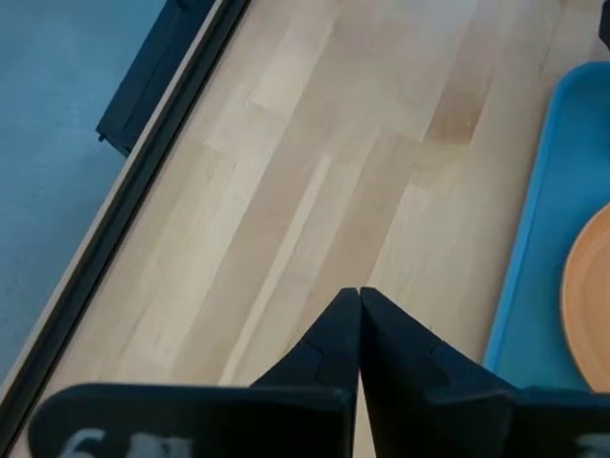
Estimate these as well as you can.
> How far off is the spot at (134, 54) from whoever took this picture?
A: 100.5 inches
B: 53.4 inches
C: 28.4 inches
B
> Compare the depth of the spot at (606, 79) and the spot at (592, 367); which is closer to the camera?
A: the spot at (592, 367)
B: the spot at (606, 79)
A
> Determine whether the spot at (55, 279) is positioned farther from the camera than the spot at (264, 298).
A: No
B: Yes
B
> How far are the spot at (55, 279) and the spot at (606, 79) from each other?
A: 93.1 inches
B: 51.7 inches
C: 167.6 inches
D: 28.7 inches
B
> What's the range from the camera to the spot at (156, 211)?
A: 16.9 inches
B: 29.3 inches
A
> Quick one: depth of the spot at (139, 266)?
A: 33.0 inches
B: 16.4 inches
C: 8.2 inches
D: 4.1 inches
B
